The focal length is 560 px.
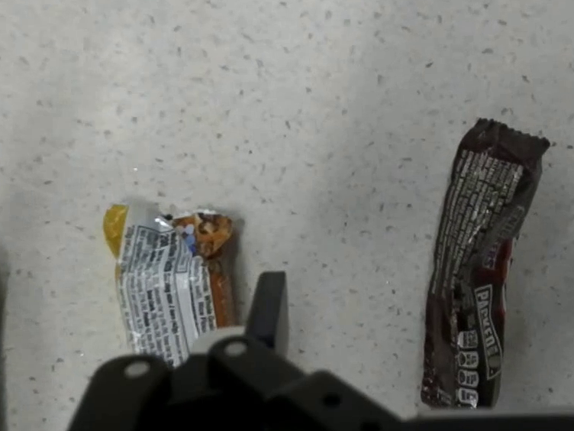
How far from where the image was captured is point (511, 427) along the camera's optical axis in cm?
9.1

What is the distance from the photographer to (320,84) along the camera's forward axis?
20.7cm

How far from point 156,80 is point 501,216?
13.2 centimetres

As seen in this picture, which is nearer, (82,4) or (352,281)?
(82,4)

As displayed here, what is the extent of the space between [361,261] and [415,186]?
3.8cm

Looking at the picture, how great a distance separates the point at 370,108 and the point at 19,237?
0.146 metres

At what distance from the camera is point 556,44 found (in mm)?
200

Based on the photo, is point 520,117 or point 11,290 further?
point 11,290

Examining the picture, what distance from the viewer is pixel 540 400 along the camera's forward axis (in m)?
0.238

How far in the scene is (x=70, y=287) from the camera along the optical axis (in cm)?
23.5

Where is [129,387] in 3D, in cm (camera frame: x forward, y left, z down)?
(10.4, 2.9, 3.2)

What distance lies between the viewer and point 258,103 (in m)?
0.210

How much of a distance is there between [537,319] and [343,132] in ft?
0.375

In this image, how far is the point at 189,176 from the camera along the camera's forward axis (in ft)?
0.719

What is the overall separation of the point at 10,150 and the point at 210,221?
7.9cm

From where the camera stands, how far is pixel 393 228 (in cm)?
22.1

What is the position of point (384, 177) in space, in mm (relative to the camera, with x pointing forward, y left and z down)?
(216, -38, -15)

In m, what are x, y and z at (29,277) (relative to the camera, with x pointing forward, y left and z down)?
(0.234, 0.103, 0.025)

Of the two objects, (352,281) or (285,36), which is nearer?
(285,36)

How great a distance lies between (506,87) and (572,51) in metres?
0.027

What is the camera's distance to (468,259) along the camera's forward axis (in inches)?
7.55
